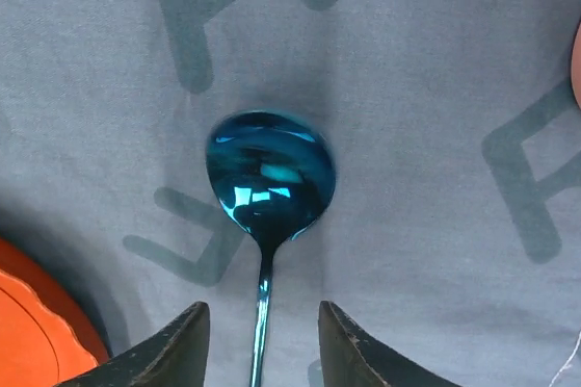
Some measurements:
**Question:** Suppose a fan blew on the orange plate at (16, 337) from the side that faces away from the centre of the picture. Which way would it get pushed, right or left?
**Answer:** right

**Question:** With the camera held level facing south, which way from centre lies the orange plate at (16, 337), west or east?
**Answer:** east

